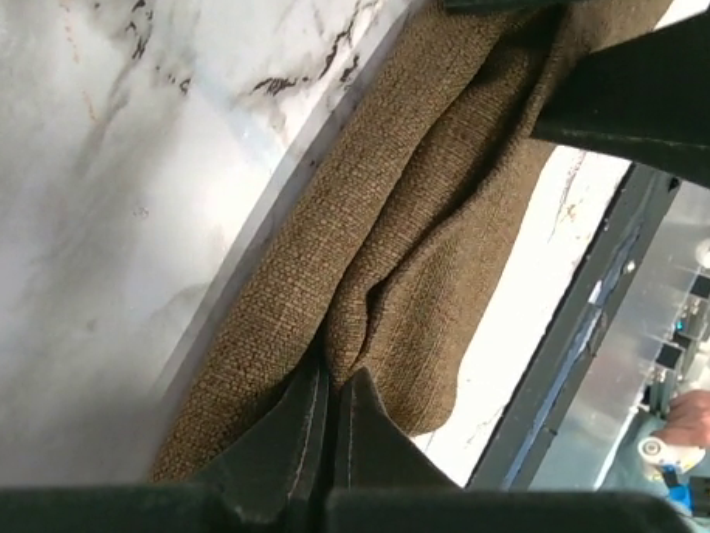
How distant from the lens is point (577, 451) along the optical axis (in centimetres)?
54.4

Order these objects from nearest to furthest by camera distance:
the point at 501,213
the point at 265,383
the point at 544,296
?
the point at 265,383
the point at 501,213
the point at 544,296

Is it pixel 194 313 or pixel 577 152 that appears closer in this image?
pixel 194 313

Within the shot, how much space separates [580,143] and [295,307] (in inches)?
2.76

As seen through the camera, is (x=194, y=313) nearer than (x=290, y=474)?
No

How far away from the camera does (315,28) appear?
11.7cm

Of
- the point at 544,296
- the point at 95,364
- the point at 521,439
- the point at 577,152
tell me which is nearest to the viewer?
the point at 95,364

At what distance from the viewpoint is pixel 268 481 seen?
3.02 inches

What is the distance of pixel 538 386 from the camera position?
357 mm

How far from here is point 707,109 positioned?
10.8 cm

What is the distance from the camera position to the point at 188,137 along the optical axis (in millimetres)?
102

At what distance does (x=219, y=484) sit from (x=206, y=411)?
4.5 centimetres

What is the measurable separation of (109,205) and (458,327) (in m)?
0.100

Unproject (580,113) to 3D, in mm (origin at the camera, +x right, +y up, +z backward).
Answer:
(48, 32, -128)

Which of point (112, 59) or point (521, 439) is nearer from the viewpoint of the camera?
point (112, 59)

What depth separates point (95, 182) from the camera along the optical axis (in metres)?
0.092

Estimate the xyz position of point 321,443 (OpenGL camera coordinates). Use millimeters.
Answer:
(-5, -28, -94)

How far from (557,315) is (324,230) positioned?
24.9cm

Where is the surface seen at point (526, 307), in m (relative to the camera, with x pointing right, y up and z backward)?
(0.080, -0.019, -0.280)

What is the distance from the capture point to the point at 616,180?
0.328 m

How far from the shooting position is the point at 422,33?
13.4 centimetres

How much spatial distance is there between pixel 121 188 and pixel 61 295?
0.019 metres

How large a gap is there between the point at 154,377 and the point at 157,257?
24 mm
